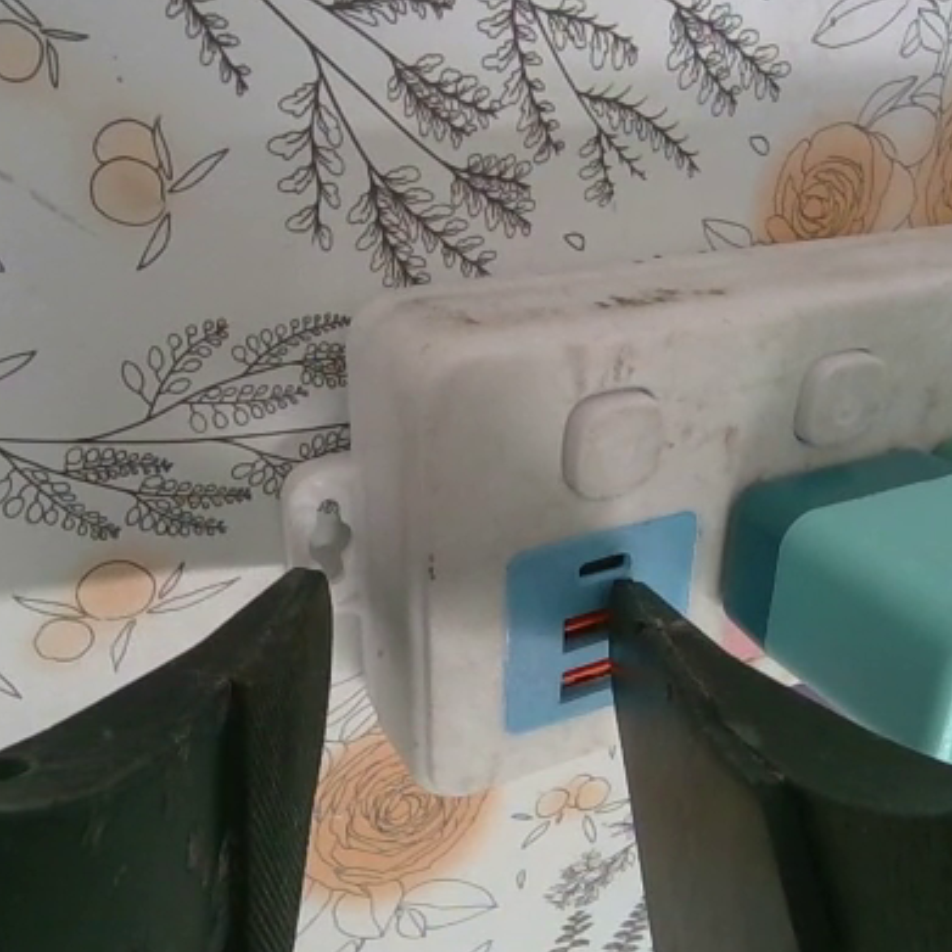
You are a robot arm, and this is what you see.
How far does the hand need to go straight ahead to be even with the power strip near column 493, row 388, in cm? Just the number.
0.7
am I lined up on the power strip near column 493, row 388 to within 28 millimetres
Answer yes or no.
No
